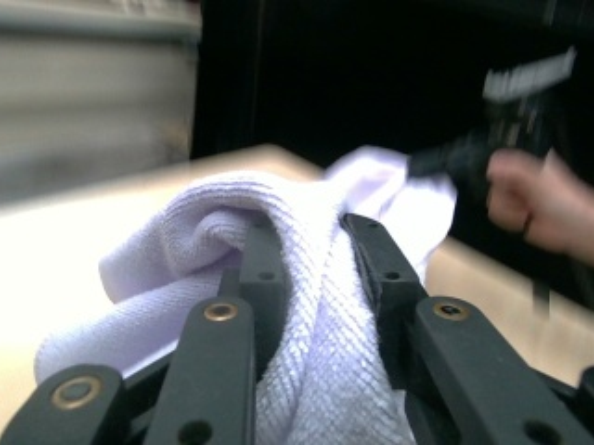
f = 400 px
Where along the depth axis is the towel @ (299, 279), counting from the camera? Give it in m. Format: JSON
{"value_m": 0.083}
Quick one: the spot at (559, 190) or the spot at (470, 60), which is farther out from the camera? Format: JSON
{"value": "spot at (470, 60)"}
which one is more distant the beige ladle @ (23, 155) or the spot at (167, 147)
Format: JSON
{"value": null}
